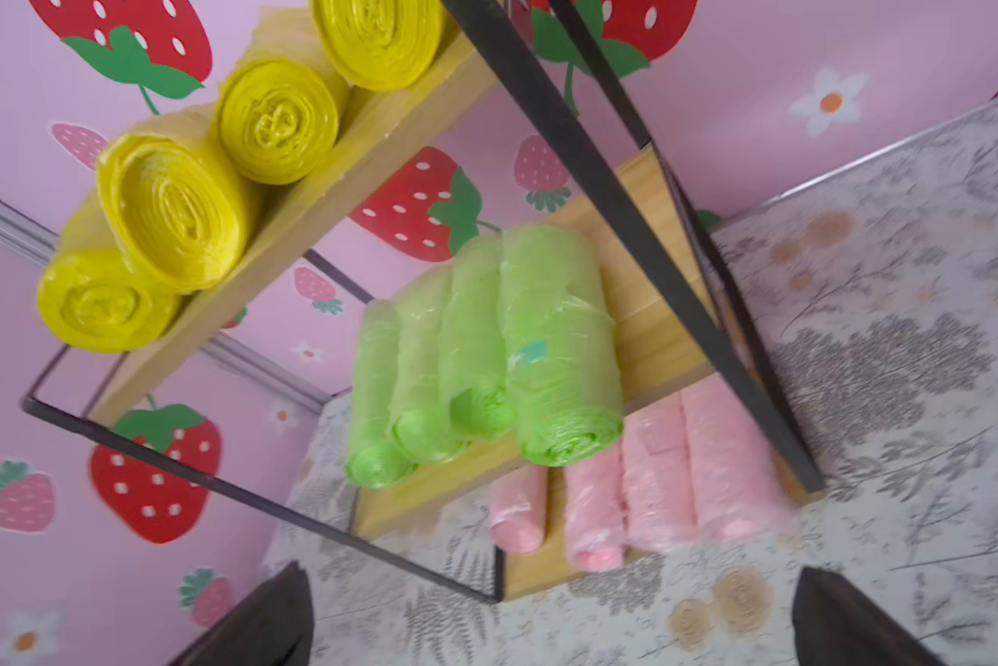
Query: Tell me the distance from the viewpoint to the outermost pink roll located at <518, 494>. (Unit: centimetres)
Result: 44.3
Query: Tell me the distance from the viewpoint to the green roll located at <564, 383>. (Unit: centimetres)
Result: 25.4
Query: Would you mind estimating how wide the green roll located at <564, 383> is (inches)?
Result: 2.3
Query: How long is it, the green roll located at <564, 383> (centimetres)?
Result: 13.9
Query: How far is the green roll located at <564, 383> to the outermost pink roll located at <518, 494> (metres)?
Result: 0.223
